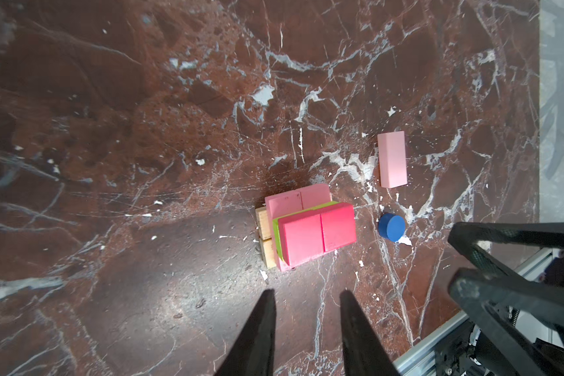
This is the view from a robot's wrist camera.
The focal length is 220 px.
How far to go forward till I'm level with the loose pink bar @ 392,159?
Roughly 7.0 in
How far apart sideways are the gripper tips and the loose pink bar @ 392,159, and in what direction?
3.9 in to the right
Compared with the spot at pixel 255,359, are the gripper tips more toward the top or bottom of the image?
Top
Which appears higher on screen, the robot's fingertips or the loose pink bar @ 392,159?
The loose pink bar @ 392,159
